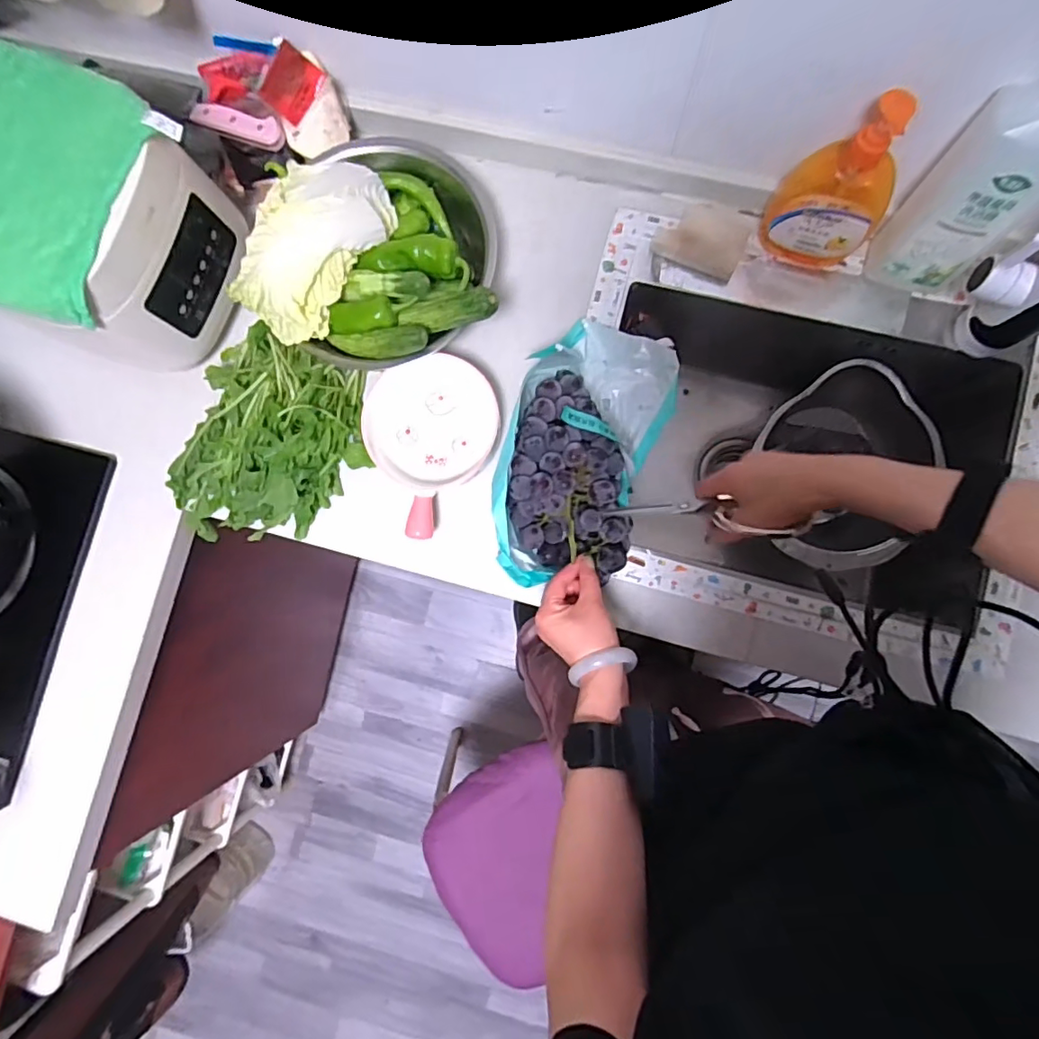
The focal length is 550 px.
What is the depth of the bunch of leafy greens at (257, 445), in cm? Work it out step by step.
Edges: (257, 321), (257, 539)
Physical size ≈ 25.6 cm
Size in pixels = 539 − 321 = 218 px
Distance from the camera = focal length × physical size / size in pixels = 550 × 25.6 / 218 = 64.6 cm
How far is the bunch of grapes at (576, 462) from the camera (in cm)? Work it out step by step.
Edges: (557, 368), (557, 572)
Physical size ≈ 21.1 cm
Size in pixels = 572 − 368 = 204 px
Distance from the camera = focal length × physical size / size in pixels = 550 × 21.1 / 204 = 56.9 cm
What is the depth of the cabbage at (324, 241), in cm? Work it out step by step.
Edges: (375, 171), (271, 334)
Physical size ≈ 20.8 cm
Size in pixels = √((375 − 271)² + (334 − 171)²) = 193 px
Distance from the camera = focal length × physical size / size in pixels = 550 × 20.8 / 193 = 59.3 cm
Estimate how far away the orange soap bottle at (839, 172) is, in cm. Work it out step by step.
Edges: (764, 250), (917, 99)
Physical size ≈ 21.5 cm
Size in pixels = √((917 − 764)² + (250 − 99)²) = 215 px
Distance from the camera = focal length × physical size / size in pixels = 550 × 21.5 / 215 = 55.0 cm
